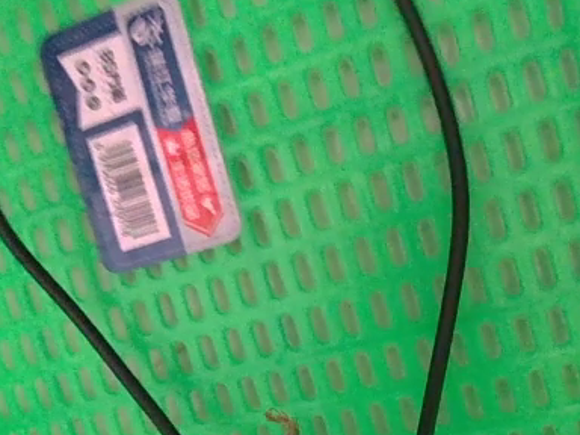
3D distance between the white label at (x=120, y=159) and the small label at (x=120, y=70): 2 centimetres
the white label at (x=120, y=159) or the small label at (x=120, y=70) larger: the small label
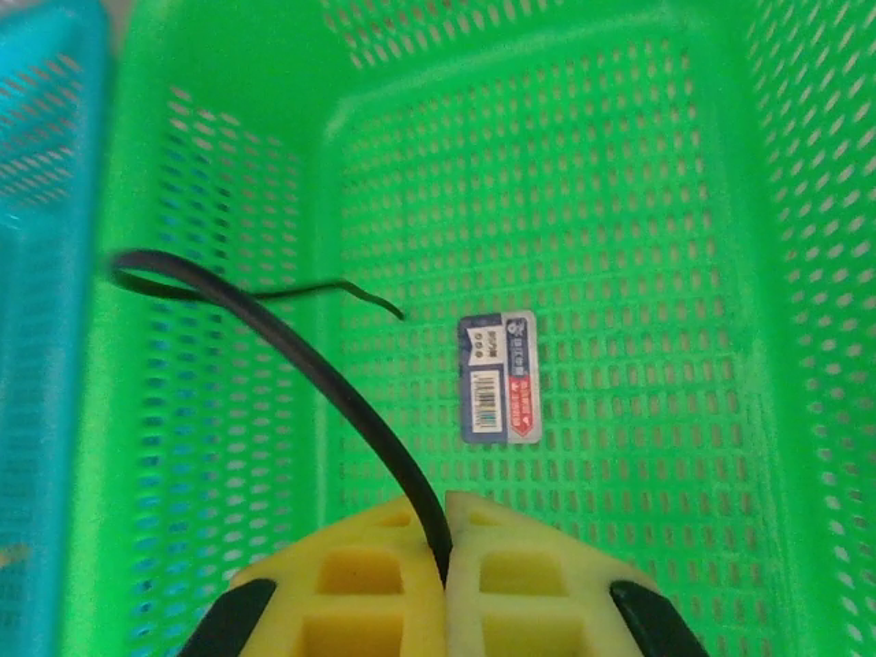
3D distance between the teal basket at (x=52, y=41) and the small tag at (x=500, y=404): 26 centimetres
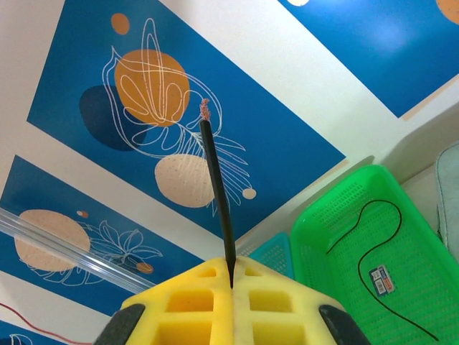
3D distance between the green basket at (x=423, y=269) and the small tag at (x=381, y=280): 8 centimetres
